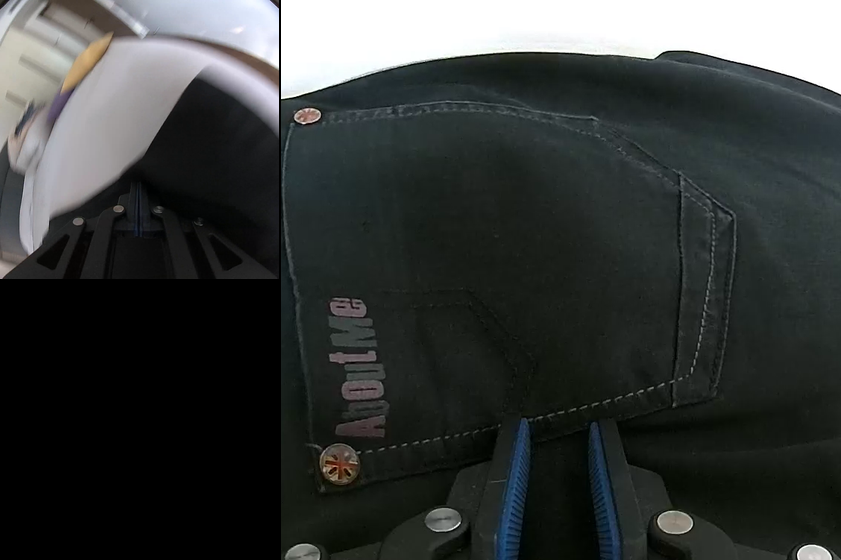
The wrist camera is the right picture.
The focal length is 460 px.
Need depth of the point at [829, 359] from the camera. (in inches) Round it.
About 5 in
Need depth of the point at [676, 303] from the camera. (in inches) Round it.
About 5 in
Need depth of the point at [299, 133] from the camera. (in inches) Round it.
About 6 in
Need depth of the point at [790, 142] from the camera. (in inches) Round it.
About 8 in
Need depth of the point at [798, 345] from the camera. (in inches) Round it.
About 5 in
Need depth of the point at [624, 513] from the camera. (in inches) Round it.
About 3 in
